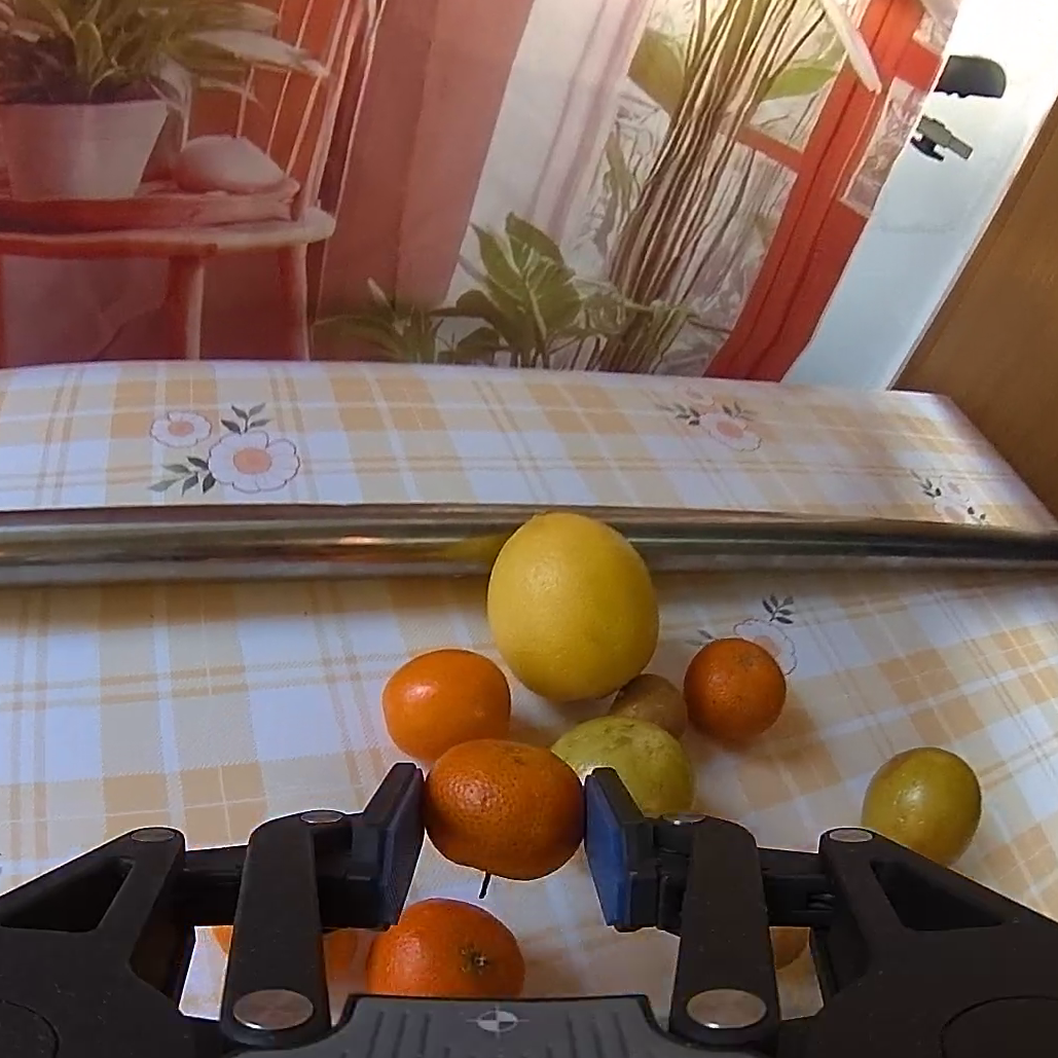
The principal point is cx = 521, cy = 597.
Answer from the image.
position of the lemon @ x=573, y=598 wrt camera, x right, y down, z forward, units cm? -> [2.3, 0.0, 23.6]
